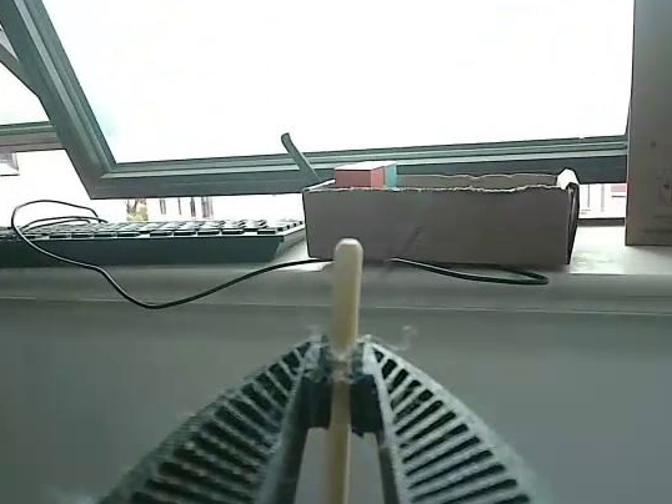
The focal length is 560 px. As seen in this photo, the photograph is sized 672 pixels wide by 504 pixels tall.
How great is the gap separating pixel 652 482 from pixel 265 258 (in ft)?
1.044

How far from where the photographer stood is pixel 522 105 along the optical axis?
0.678 metres

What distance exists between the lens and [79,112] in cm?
85.8

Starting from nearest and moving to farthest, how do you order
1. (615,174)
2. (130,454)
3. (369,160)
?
(130,454) → (615,174) → (369,160)

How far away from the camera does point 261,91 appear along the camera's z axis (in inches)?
30.19

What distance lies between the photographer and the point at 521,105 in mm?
678

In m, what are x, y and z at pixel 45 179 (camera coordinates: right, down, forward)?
(-0.487, -0.123, 0.984)

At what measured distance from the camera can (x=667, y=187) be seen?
375mm

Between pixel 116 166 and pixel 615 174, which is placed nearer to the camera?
pixel 615 174

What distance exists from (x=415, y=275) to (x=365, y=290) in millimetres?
37

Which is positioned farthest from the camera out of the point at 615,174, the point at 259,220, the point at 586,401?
the point at 615,174

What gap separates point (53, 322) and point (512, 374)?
40.1 cm

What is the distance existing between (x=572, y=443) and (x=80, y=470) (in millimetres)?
449

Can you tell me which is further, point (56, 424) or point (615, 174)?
point (615, 174)

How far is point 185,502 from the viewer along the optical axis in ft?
0.269

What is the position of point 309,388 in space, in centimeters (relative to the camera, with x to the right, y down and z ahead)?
(-0.5, 2.8, 11.5)

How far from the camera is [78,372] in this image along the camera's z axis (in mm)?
531

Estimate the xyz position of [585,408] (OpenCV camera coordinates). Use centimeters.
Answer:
(17.4, 11.0, 38.7)

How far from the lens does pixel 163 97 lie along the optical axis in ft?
2.681

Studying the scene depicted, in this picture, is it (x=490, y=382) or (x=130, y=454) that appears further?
(x=130, y=454)

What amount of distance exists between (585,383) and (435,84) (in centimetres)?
43.5

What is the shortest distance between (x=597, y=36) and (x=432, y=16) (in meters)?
0.187

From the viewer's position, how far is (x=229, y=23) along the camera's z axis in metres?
0.724
